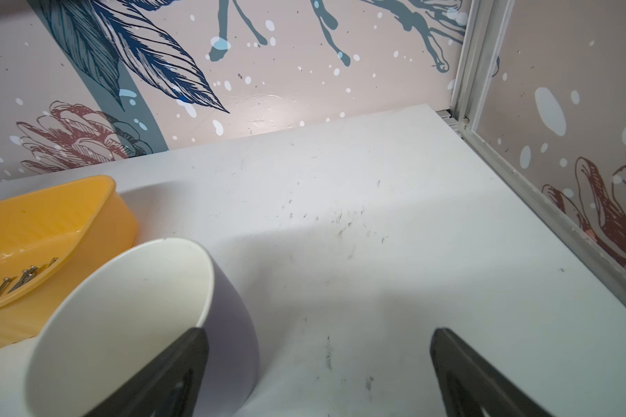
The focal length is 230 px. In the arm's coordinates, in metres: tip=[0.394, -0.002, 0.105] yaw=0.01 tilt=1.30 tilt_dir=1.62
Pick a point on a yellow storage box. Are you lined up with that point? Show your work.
Yellow storage box: at (72, 222)
Spot straight below the gripper: (334, 398)
Gap right in the image ≈ -0.343 m
Gap up in the image ≈ 0.177 m
Image right, in the arm's axes = (cos(yaw), sin(yaw)) = (cos(0.01), sin(0.01)) = (1.000, 0.010)
Image up, in the arm's axes = (-sin(yaw), cos(yaw)) = (-0.010, 1.000)
Move = gap right × image right + gap up × image up = -0.343 × (1.000, 0.010) + 0.177 × (-0.010, 1.000) = (-0.345, 0.174) m
Target = tip + move = (0.394, -0.002) + (-0.345, 0.174) = (0.049, 0.172) m
Length of the move = √((-0.345)² + 0.174²) = 0.386 m
Lined up (within 0.02 m)? 0.386 ≥ 0.02, so no
